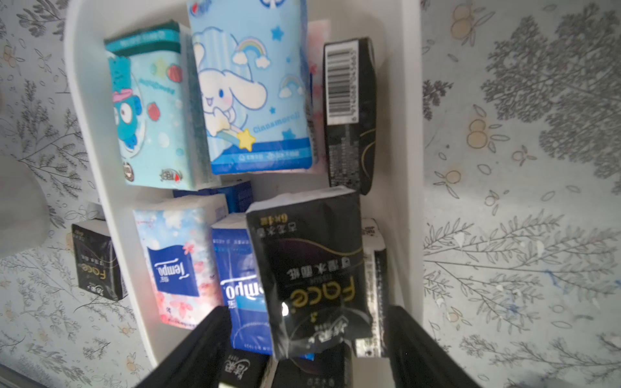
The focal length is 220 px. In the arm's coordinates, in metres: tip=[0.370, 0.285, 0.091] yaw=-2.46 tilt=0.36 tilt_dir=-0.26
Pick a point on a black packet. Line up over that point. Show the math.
Black packet: pixel (350, 97)
Where the gripper would land: (308, 318)
Error right in the picture ≈ 0.013 m
Error up in the picture ≈ 0.089 m
Picture right, in the arm's axes = (cos(yaw), sin(yaw)) = (cos(-2.46), sin(-2.46)) = (-0.777, -0.630)
Picture up, in the arm's axes = (-sin(yaw), cos(yaw)) = (0.630, -0.777)
Move = error right × picture right + error up × picture up = 0.013 × (-0.777, -0.630) + 0.089 × (0.630, -0.777) = (0.046, -0.077) m
Goal = tip + move = (0.370, 0.285) + (0.046, -0.077) = (0.416, 0.208) m
Distance to move = √(0.046² + (-0.077)²) = 0.090 m
Lined up before moving (within 0.02 m)? 0.090 ≥ 0.02, so no
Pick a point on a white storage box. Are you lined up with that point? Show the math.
White storage box: pixel (87, 20)
Where the gripper would land: (308, 318)
Error right in the picture ≈ -0.110 m
Error up in the picture ≈ 0.123 m
Picture right, in the arm's axes = (cos(yaw), sin(yaw)) = (cos(-2.46), sin(-2.46)) = (-0.777, -0.630)
Picture up, in the arm's axes = (-sin(yaw), cos(yaw)) = (0.630, -0.777)
Move = error right × picture right + error up × picture up = -0.110 × (-0.777, -0.630) + 0.123 × (0.630, -0.777) = (0.163, -0.026) m
Goal = tip + move = (0.370, 0.285) + (0.163, -0.026) = (0.533, 0.259) m
Distance to move = √(0.163² + (-0.026)²) = 0.165 m
Lined up (within 0.02 m)? 0.165 ≥ 0.02, so no
